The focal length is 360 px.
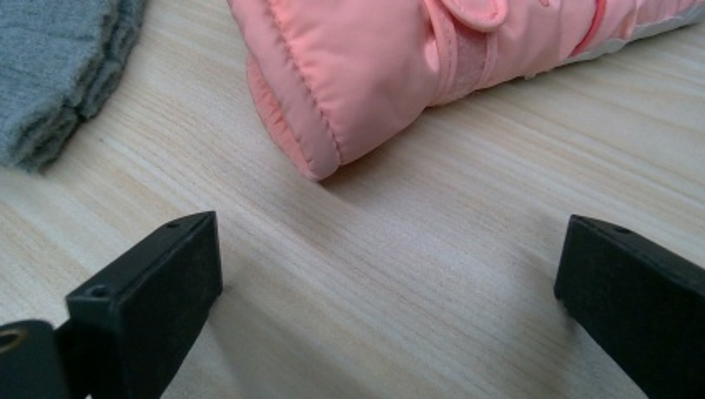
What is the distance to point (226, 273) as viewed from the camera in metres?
0.103

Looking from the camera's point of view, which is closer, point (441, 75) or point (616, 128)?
point (441, 75)

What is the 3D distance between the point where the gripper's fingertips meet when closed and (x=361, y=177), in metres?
0.017

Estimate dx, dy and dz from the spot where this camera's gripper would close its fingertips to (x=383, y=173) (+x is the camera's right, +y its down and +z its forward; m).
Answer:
(0.001, -0.017, 0.005)

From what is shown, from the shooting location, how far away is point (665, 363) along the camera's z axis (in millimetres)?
61

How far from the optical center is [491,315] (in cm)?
9.7

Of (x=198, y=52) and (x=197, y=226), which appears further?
(x=198, y=52)

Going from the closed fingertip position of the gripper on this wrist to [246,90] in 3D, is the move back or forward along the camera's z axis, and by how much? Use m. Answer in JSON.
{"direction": "forward", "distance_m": 0.020}

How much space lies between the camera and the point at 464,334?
95mm

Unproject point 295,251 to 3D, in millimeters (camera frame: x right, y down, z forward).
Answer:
(-16, 15, 106)

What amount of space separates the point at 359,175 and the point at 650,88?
113 mm

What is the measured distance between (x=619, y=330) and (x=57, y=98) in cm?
17.2

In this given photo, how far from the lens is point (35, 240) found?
0.354 feet

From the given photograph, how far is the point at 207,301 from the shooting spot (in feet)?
0.261

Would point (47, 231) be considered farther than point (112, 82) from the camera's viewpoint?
No

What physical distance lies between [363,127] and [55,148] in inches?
4.21

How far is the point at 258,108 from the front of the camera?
0.405 feet

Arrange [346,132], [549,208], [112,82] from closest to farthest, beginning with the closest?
1. [346,132]
2. [549,208]
3. [112,82]

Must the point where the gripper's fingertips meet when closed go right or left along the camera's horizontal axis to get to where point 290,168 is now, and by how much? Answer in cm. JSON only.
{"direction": "left", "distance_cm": 2.9}

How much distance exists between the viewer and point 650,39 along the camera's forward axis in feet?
0.470

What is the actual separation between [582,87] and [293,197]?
11.3cm

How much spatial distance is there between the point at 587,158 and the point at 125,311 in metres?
0.134

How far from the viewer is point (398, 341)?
0.311ft

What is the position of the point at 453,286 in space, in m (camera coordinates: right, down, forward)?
(0.029, 0.024, 0.101)

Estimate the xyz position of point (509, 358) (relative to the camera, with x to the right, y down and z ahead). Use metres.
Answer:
(0.041, 0.041, 0.093)

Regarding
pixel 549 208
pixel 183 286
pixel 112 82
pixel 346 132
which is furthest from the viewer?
pixel 112 82

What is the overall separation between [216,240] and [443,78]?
74 mm
